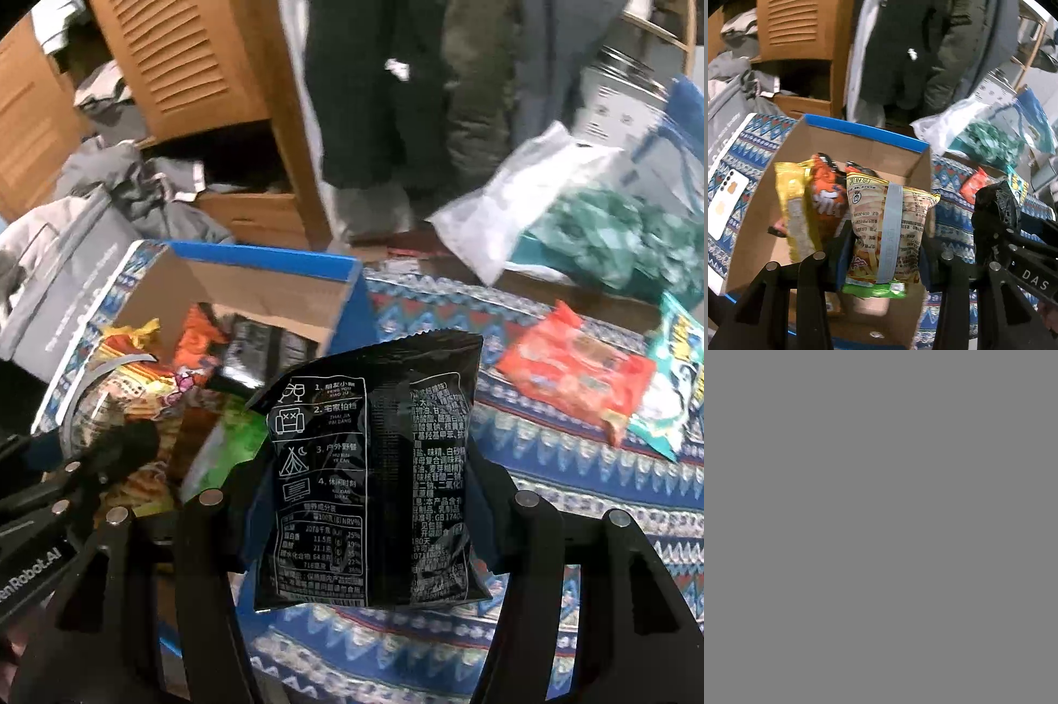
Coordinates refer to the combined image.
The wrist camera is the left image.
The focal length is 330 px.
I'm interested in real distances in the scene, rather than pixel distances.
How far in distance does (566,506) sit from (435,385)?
233 mm

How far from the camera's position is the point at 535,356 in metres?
0.254

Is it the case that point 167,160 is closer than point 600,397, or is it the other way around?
point 600,397

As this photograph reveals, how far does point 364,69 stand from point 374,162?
0.501 feet

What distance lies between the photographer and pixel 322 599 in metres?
0.080

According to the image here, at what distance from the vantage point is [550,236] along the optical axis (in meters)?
0.331

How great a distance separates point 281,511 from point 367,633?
19.6 cm

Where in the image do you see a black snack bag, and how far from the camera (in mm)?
[367, 477], 91 mm

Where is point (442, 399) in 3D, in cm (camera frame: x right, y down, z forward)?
(2.8, 1.5, 10.0)

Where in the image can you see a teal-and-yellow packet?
(676, 379)

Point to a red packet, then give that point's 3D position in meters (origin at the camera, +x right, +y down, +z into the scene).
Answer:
(579, 379), at (0.195, 0.024, 0.240)

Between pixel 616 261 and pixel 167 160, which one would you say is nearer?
pixel 616 261

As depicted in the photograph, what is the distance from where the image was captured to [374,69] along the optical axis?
13.34 inches

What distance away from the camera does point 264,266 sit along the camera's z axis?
282 millimetres

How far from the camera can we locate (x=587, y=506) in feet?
0.717

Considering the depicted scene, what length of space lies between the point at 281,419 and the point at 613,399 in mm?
283

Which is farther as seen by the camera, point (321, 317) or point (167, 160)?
point (167, 160)

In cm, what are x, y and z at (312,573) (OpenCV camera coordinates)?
(-1.3, 6.5, 8.3)

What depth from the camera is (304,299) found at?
30.7 centimetres

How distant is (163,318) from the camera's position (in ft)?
1.066
